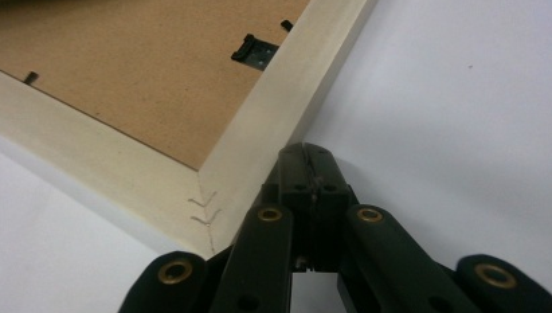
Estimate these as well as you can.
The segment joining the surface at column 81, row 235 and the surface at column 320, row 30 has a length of 12.6 cm.
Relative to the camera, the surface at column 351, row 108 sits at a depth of 12.7 cm.
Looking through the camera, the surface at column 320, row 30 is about 11.5 cm away.
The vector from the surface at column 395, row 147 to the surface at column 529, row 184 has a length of 4.8 cm.
